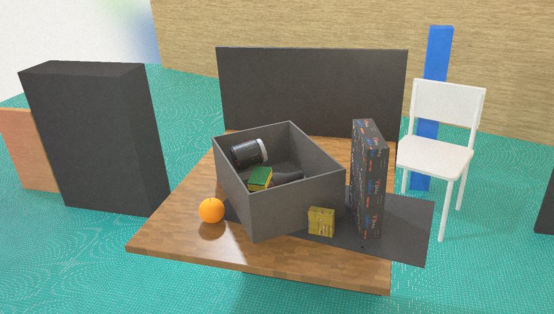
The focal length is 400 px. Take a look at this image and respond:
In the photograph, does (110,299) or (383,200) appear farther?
(110,299)

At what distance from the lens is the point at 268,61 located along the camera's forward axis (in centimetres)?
166.2

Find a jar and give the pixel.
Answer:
[248, 154]

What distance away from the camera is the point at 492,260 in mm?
2294

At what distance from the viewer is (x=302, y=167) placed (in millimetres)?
1473

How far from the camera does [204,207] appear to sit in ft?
3.995

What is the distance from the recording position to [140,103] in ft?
8.349

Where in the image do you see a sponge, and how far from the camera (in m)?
(259, 178), 1.300 m

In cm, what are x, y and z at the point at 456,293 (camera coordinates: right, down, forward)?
(93.7, 70.9, 210.1)

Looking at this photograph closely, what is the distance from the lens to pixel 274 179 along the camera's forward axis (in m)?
1.358

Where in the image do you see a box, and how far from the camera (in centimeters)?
(368,177), 105.5 centimeters

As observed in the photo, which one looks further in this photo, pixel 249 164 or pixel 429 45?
pixel 429 45

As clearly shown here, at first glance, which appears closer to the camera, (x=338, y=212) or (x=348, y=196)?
(x=338, y=212)

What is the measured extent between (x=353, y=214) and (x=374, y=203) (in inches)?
6.85

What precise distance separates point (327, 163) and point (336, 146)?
422 millimetres

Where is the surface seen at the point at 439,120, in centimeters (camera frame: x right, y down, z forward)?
(102.5, -23.3, 254.8)

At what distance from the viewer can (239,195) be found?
3.894ft

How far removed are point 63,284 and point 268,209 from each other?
1759 mm

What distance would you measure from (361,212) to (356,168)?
130mm

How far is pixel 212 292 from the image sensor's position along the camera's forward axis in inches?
85.92
